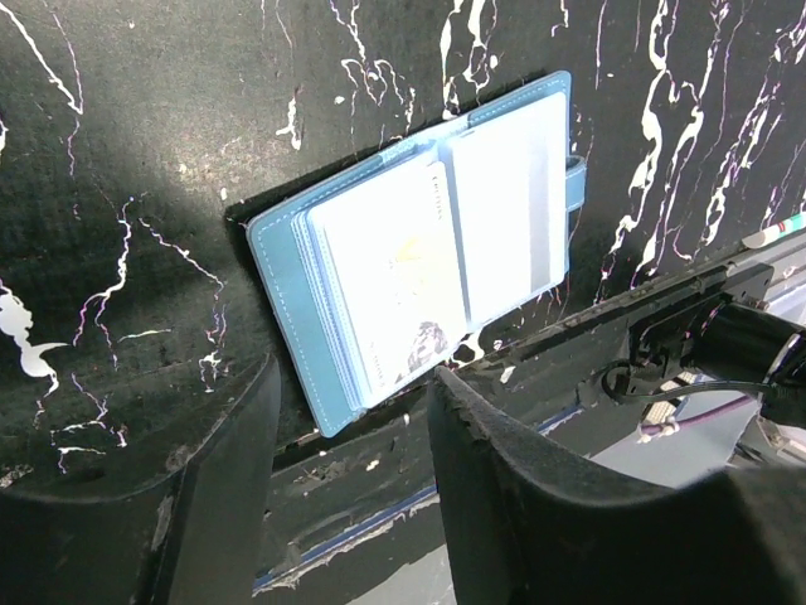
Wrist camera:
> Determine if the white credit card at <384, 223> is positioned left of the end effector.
no
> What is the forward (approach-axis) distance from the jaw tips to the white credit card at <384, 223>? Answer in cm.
~6.7 cm
